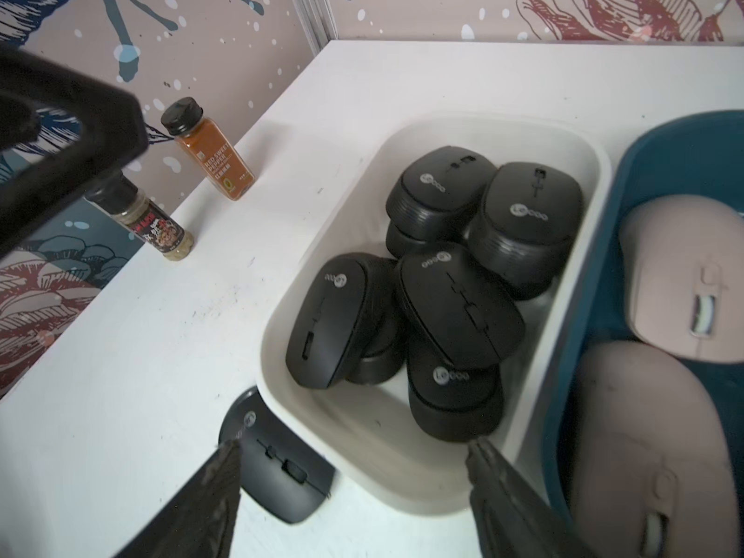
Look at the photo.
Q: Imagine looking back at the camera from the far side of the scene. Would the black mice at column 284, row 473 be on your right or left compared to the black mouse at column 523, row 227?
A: Right.
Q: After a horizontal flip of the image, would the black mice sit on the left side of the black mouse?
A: No.
